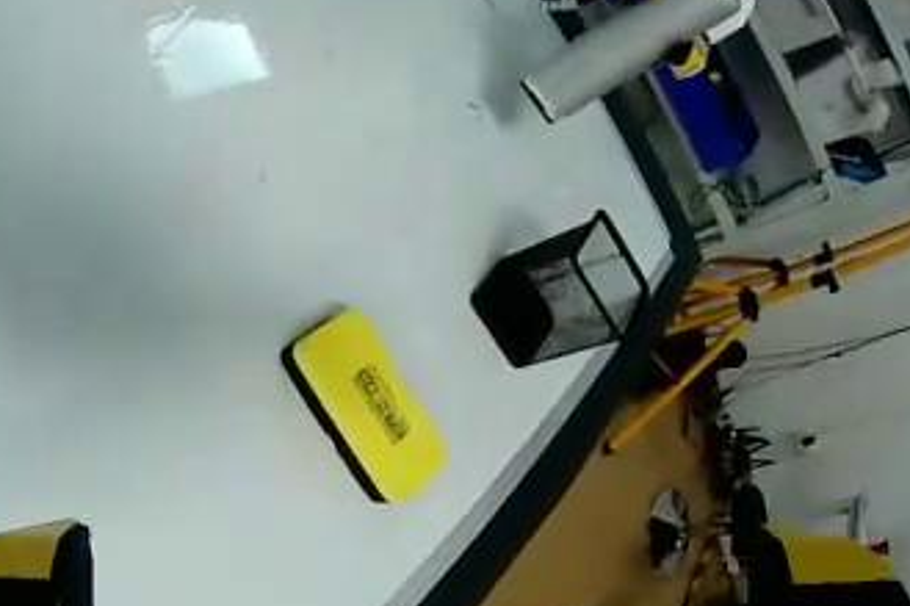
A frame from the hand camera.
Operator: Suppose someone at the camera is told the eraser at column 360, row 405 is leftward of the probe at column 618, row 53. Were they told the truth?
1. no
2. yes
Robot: 2
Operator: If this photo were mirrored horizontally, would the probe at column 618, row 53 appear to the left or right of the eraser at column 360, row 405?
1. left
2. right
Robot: 1
